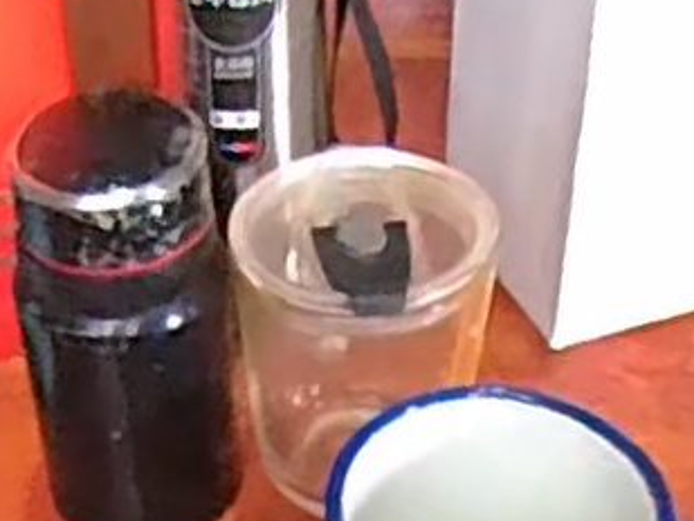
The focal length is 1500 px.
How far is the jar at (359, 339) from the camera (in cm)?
52.9
